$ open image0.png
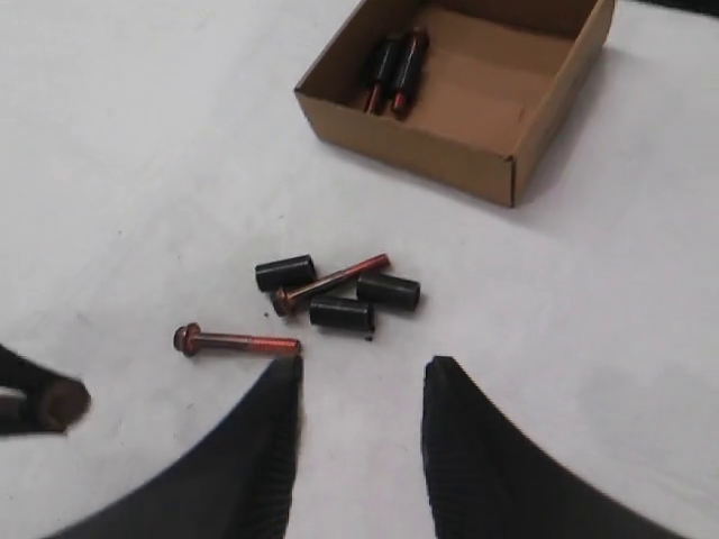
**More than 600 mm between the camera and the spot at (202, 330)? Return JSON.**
{"estimate": false}

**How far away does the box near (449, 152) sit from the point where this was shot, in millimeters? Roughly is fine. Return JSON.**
{"estimate_mm": 311}

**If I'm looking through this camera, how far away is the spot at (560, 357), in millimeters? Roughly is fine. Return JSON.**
{"estimate_mm": 285}

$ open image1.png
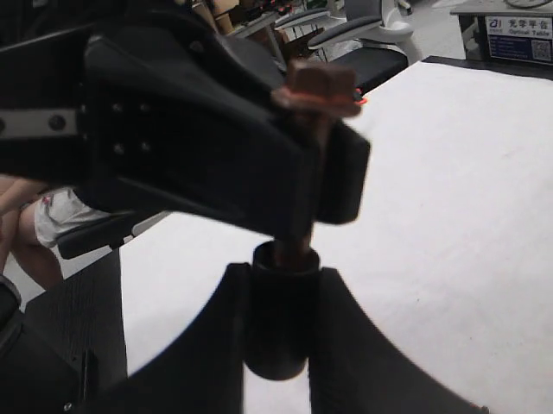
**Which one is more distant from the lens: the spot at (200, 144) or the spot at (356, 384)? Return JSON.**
{"estimate": "spot at (200, 144)"}

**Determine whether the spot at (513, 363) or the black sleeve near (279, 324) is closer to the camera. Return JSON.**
{"estimate": "black sleeve near (279, 324)"}

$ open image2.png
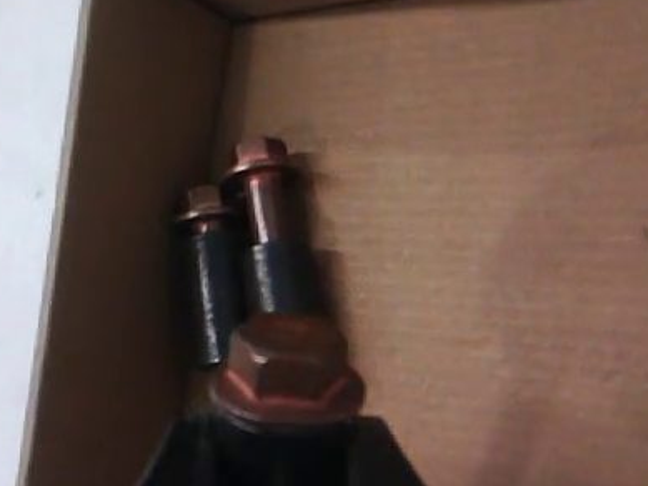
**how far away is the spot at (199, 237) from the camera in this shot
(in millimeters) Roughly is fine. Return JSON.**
{"estimate_mm": 206}

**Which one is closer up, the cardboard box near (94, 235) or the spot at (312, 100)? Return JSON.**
{"estimate": "cardboard box near (94, 235)"}

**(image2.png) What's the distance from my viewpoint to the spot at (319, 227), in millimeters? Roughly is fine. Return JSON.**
{"estimate_mm": 208}

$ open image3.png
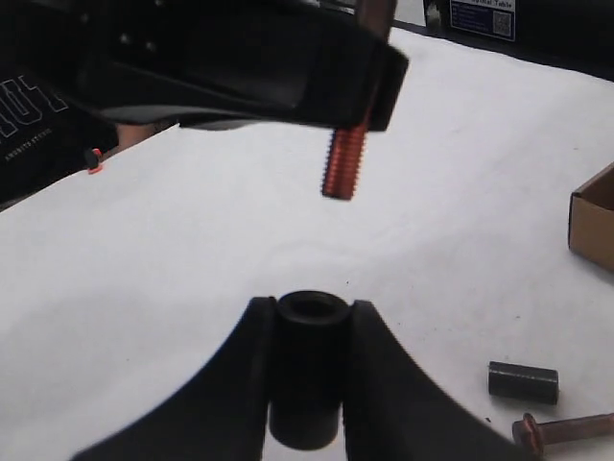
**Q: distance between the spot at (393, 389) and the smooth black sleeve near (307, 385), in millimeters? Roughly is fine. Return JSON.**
{"estimate_mm": 31}

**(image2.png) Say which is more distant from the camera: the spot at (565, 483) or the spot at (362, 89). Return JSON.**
{"estimate": "spot at (362, 89)"}

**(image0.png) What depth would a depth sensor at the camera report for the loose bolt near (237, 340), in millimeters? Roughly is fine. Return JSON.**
{"estimate_mm": 317}

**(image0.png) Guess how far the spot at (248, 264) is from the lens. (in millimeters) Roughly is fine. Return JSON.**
{"estimate_mm": 350}

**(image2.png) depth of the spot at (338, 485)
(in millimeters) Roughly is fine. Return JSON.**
{"estimate_mm": 106}

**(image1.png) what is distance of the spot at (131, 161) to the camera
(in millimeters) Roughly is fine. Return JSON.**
{"estimate_mm": 120}

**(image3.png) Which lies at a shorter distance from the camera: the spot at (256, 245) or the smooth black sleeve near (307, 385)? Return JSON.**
{"estimate": "smooth black sleeve near (307, 385)"}

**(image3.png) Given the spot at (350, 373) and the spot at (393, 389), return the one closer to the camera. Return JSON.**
{"estimate": "spot at (393, 389)"}

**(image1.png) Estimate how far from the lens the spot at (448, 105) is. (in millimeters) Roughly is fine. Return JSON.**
{"estimate_mm": 589}

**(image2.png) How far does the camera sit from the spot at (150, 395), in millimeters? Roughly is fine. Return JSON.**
{"estimate_mm": 196}

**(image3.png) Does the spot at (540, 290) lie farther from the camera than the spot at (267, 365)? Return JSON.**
{"estimate": true}

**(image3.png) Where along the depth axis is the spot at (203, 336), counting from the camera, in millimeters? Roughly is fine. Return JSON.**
{"estimate_mm": 349}

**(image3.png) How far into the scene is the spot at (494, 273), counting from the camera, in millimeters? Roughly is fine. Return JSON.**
{"estimate_mm": 318}

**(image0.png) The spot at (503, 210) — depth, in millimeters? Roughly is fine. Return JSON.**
{"estimate_mm": 331}

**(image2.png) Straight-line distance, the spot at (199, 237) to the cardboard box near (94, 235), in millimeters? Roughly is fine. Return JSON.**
{"estimate_mm": 31}

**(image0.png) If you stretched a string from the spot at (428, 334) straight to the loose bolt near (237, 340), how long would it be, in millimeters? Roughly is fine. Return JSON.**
{"estimate_mm": 109}

